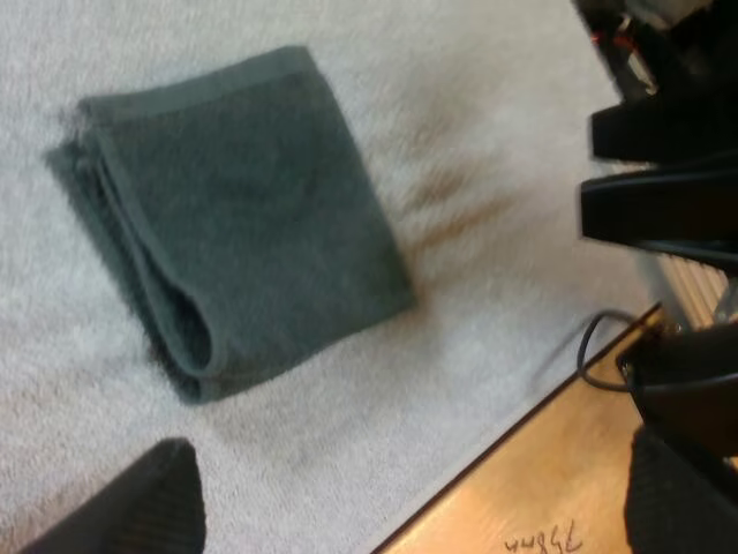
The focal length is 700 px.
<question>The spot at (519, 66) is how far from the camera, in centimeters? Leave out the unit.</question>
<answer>52.8</answer>
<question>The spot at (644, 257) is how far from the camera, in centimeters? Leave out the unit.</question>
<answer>49.9</answer>
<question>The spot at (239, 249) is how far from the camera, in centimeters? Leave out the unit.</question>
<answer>34.1</answer>
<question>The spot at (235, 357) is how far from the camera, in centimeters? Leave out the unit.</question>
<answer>31.3</answer>
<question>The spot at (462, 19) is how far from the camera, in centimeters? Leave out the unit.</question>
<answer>51.0</answer>
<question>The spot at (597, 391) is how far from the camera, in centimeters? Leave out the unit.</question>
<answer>44.6</answer>
